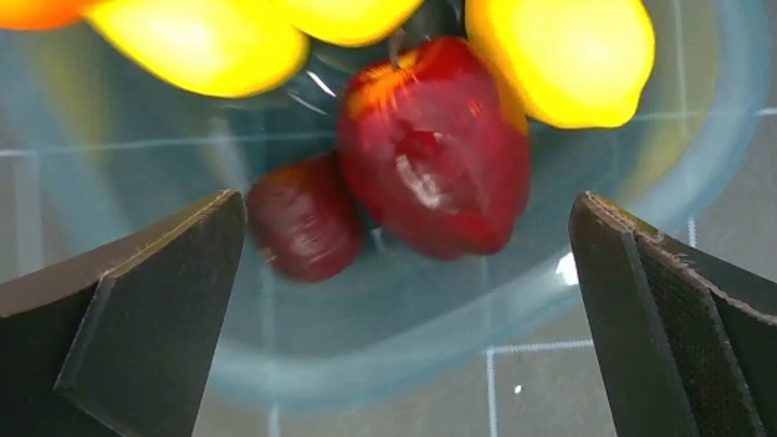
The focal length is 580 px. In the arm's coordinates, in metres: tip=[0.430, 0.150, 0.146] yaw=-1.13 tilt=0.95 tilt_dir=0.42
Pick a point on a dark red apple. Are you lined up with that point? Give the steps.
Dark red apple: pixel (434, 146)
Spot straight below the gripper: (401, 200)
Offset right in the image ≈ 0.012 m
Offset up in the image ≈ 0.020 m
Image right, in the arm's axes = (cos(yaw), sin(yaw)) = (cos(-1.13), sin(-1.13)) = (0.427, -0.904)
Image up, in the arm's axes = (-sin(yaw), cos(yaw)) = (0.904, 0.427)
Move = offset right × image right + offset up × image up = 0.012 × (0.427, -0.904) + 0.020 × (0.904, 0.427) = (0.023, -0.002) m
Goal = tip + move = (0.430, 0.150) + (0.023, -0.002) = (0.453, 0.148) m
Distance to move = √(0.023² + (-0.002)²) = 0.023 m
Lined up (within 0.02 m)? 0.023 ≥ 0.02, so no
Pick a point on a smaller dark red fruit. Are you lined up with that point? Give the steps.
Smaller dark red fruit: pixel (302, 219)
Spot straight below the gripper: (401, 200)
Offset right in the image ≈ -0.038 m
Offset up in the image ≈ -0.008 m
Image right, in the arm's axes = (cos(yaw), sin(yaw)) = (cos(-1.13), sin(-1.13)) = (0.427, -0.904)
Image up, in the arm's axes = (-sin(yaw), cos(yaw)) = (0.904, 0.427)
Move = offset right × image right + offset up × image up = -0.038 × (0.427, -0.904) + (-0.008) × (0.904, 0.427) = (-0.023, 0.031) m
Goal = tip + move = (0.430, 0.150) + (-0.023, 0.031) = (0.407, 0.181) m
Distance to move = √((-0.023)² + 0.031²) = 0.039 m
Lined up (within 0.02 m)? 0.039 ≥ 0.02, so no
